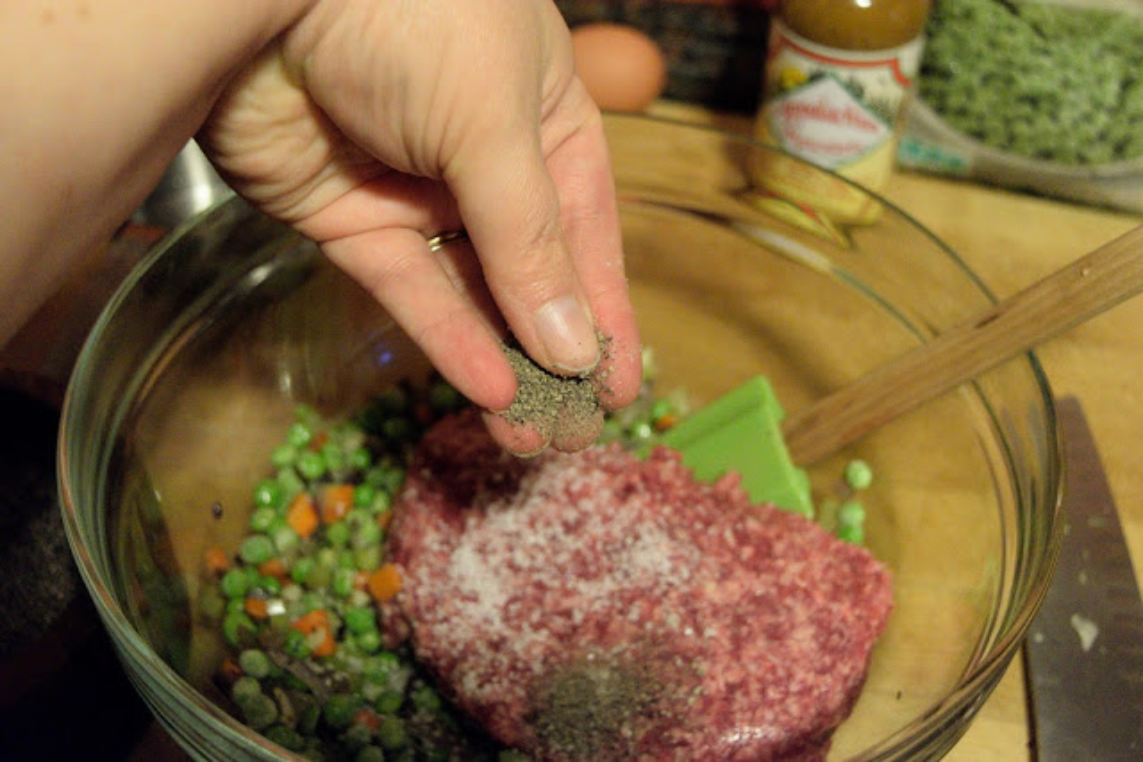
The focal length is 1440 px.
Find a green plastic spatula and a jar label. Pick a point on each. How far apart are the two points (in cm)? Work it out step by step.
Green plastic spatula: pixel (743, 447), depth ≈ 55.6 cm
Jar label: pixel (836, 102), depth ≈ 59.9 cm
Gap across the image ≈ 14.8 cm
Depth gap = 59.9 - 55.6 = 4.3 cm
Total distance = √(gap across the image² + depth gap²) = √(14.8² + 4.3²) = 15.4 cm
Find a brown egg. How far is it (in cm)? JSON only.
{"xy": [618, 65], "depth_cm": 66.8}
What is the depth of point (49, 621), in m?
0.501
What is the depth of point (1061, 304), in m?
0.479
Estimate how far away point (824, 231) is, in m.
0.582
